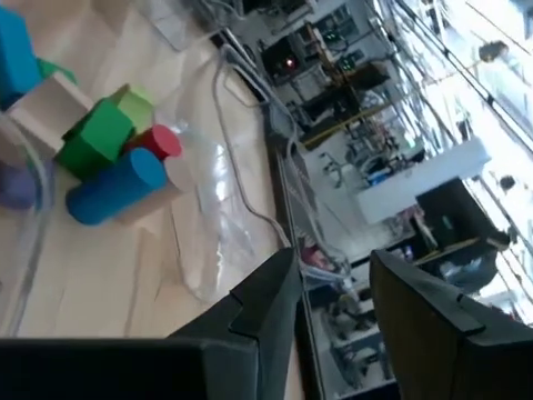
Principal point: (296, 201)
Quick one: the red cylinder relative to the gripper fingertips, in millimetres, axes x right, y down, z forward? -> (-120, -65, 157)
